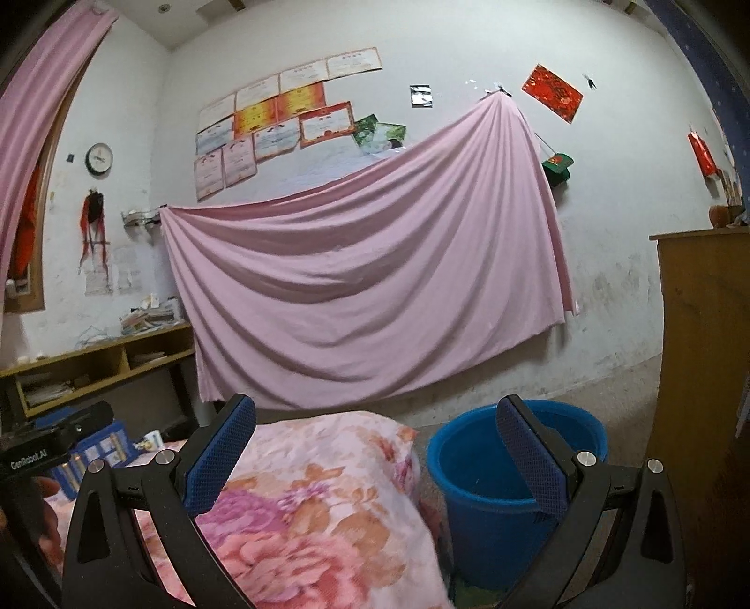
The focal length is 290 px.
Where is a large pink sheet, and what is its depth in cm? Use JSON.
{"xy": [378, 282], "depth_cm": 119.0}
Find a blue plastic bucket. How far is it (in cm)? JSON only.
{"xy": [498, 525], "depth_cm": 24.1}
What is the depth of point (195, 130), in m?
1.249
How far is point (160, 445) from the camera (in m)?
0.405
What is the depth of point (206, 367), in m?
1.248
